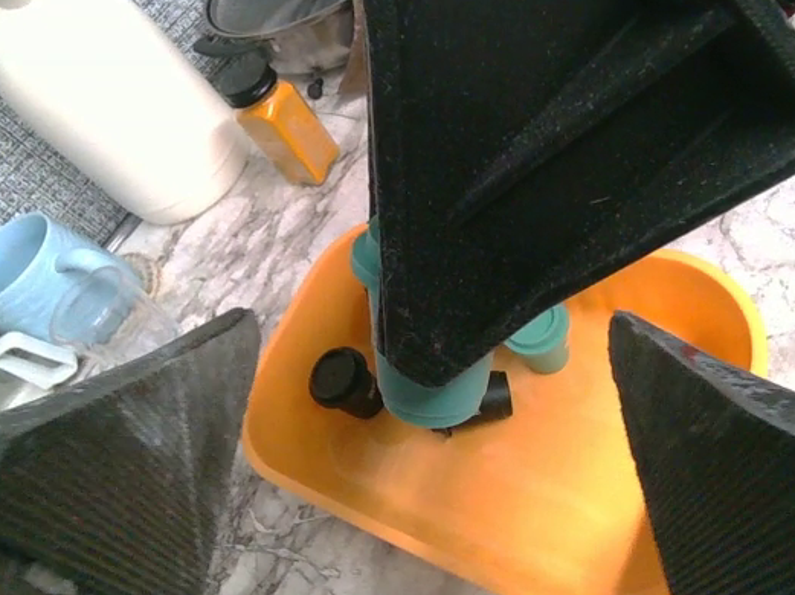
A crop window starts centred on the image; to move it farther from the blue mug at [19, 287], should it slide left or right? Right
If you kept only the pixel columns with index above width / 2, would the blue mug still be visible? No
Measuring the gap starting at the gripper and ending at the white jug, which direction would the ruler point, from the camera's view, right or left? Left
